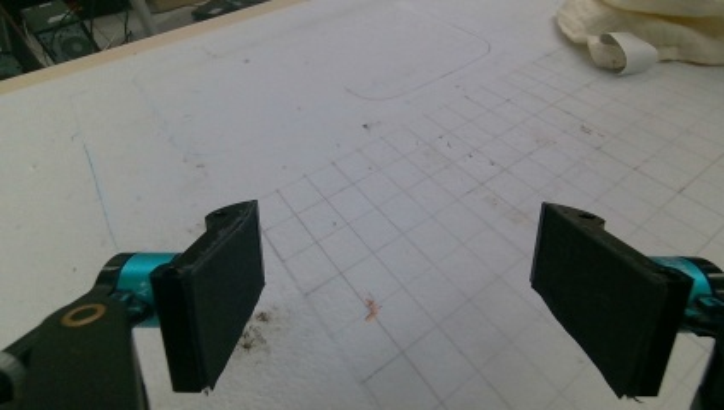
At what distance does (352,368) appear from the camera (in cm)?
15.2

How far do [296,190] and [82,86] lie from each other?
253 millimetres

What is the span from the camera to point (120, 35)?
168.6 cm

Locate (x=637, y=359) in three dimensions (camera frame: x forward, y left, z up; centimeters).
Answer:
(6.8, -5.1, -2.9)

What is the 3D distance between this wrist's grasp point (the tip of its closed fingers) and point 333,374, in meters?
0.075

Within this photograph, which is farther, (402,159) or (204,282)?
(402,159)

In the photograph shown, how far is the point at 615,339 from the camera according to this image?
7.3 centimetres

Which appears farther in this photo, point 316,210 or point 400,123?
point 400,123

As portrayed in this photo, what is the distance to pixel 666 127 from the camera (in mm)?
242

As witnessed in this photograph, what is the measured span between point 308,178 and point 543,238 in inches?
6.16

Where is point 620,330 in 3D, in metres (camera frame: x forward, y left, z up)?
(0.072, -0.050, -0.024)

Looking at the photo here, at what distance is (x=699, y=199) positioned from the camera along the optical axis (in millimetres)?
200

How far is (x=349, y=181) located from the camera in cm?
22.5

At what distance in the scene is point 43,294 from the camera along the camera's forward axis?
0.603 feet

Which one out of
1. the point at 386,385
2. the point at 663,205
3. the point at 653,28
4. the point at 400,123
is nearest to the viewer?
the point at 386,385

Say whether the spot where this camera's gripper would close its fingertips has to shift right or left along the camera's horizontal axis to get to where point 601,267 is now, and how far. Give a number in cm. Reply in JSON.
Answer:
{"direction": "right", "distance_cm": 4.0}

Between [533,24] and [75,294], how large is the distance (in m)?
0.413

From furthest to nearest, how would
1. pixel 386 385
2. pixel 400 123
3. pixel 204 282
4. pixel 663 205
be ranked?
pixel 400 123 → pixel 663 205 → pixel 386 385 → pixel 204 282

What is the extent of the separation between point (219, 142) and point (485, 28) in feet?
0.884

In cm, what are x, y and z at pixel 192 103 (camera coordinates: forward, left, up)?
(29.5, 13.6, 8.1)

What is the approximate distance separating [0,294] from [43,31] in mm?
1735

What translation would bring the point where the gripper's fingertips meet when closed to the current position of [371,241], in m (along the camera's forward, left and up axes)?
(0.080, 0.005, -0.012)

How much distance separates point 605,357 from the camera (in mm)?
75

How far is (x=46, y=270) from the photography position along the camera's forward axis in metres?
0.193

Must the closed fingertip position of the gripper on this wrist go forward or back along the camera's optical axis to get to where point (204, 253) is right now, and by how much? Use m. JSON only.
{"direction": "back", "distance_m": 0.041}

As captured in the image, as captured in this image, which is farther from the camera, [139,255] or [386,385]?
[386,385]

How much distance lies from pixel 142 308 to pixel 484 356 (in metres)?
0.130
